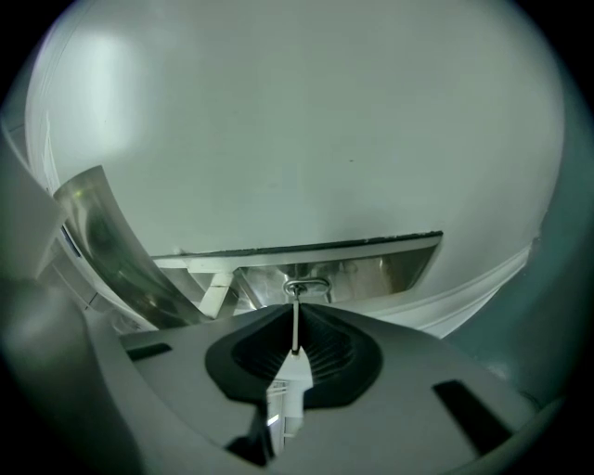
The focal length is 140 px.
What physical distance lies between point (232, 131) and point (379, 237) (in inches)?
4.75

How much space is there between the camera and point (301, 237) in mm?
101

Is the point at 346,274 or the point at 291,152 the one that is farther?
the point at 346,274

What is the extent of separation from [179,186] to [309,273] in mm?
118

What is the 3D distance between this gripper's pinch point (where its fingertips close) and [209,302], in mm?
75

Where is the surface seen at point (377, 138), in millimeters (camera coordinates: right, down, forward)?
(44, -55, 63)

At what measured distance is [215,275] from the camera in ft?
0.37

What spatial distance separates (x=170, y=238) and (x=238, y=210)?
84 millimetres

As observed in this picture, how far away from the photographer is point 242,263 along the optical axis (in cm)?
10.8

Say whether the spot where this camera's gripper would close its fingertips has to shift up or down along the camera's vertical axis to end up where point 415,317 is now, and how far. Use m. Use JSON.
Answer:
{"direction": "down", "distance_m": 0.092}

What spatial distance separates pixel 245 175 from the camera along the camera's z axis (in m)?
0.08

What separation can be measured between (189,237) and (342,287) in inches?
5.84

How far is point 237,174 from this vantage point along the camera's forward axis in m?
0.08

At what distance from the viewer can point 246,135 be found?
6.4cm

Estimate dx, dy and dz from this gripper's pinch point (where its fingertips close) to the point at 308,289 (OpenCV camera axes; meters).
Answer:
(0.017, 0.000, 0.026)

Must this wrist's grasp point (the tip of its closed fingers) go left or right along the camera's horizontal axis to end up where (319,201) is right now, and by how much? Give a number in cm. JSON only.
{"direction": "right", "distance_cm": 2.0}

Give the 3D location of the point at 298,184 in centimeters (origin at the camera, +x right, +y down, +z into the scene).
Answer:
(0.0, -3.1, 8.0)

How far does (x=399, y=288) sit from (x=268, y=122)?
183mm

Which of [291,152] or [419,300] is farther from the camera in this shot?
[419,300]

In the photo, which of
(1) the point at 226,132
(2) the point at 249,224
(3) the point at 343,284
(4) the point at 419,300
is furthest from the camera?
(4) the point at 419,300

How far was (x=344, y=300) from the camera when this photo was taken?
142mm

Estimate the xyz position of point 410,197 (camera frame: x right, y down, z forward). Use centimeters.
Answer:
(7.9, -2.7, 8.0)

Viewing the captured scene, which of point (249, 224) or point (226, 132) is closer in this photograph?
point (226, 132)

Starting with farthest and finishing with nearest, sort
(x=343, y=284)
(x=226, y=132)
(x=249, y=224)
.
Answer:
(x=343, y=284)
(x=249, y=224)
(x=226, y=132)

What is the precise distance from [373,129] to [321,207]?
55 millimetres

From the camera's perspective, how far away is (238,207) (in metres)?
0.09

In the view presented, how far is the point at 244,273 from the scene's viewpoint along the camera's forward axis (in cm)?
11.2
